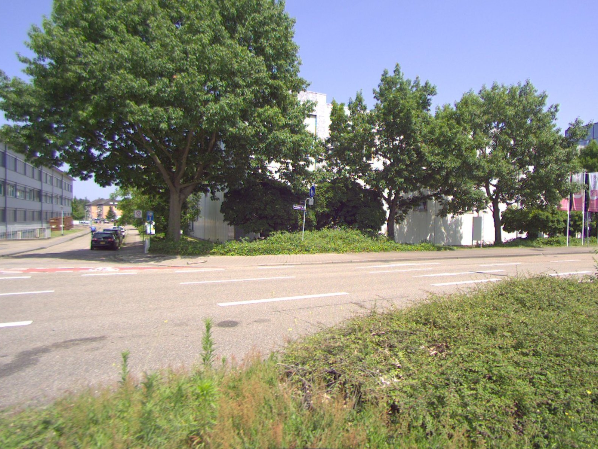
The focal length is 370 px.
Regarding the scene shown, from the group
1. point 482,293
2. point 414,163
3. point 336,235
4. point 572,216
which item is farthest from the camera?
point 572,216

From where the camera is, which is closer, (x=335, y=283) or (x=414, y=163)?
(x=335, y=283)

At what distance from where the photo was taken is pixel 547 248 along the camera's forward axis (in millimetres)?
26192

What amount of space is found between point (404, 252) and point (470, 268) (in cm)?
682

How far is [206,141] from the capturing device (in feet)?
91.5

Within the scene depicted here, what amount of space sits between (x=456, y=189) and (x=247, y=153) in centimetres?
1752

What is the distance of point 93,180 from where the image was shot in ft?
79.5

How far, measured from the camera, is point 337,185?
26.1 meters

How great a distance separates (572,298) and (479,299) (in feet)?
3.47

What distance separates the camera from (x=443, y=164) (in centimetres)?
2216

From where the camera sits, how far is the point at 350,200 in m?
26.3

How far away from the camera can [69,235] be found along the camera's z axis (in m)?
47.9

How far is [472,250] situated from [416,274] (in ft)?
43.5

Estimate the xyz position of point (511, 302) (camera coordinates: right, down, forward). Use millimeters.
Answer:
(2102, 736, 3549)

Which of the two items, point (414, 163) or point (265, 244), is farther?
point (414, 163)

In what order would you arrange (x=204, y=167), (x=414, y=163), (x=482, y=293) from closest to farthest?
(x=482, y=293) → (x=204, y=167) → (x=414, y=163)

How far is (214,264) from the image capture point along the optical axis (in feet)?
52.5

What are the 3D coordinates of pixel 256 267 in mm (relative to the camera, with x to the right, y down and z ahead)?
(-1572, 1546, 13722)

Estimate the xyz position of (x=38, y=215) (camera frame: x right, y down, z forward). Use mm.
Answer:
(-46165, -1541, 67510)

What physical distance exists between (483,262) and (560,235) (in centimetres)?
2625

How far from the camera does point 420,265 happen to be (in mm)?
14624

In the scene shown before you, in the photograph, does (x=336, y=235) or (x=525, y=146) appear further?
(x=525, y=146)

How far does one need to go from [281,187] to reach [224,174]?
3.84 metres
